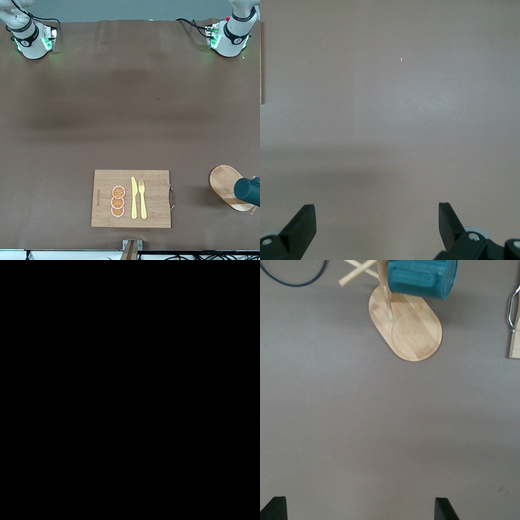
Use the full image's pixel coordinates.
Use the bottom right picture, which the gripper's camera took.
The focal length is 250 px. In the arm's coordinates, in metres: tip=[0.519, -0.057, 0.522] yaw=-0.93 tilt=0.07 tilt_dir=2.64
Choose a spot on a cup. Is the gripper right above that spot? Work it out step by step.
Cup: pixel (423, 277)
Going straight down, the gripper lands at: (384, 418)
Offset right in the picture: about 0.074 m
Offset up in the picture: about 0.253 m
Picture right, in the arm's axes = (cos(yaw), sin(yaw)) = (cos(-0.93), sin(-0.93)) = (0.598, -0.802)
Picture up, in the arm's axes = (-sin(yaw), cos(yaw)) = (0.802, 0.598)
Move = offset right * picture right + offset up * picture up = 0.074 * (0.598, -0.802) + 0.253 * (0.802, 0.598) = (0.247, 0.092) m
Target = tip + move = (0.519, -0.057) + (0.247, 0.092) = (0.766, 0.035) m
Length of the move = sqrt(0.247^2 + 0.092^2) = 0.264 m
Lined up (within 0.02 m)? 0.264 >= 0.02, so no
